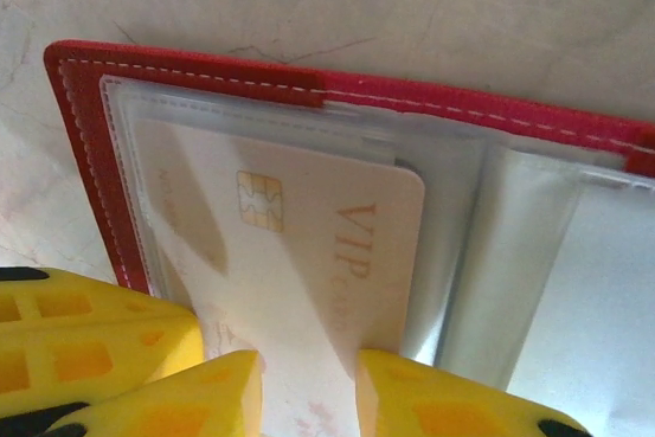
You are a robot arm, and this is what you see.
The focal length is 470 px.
1. Up or down, and how much, to bring the fingers in line with the white card at 287,243 in the wrist camera picture? No need to be exact.
The white card at 287,243 is 3 centimeters up.
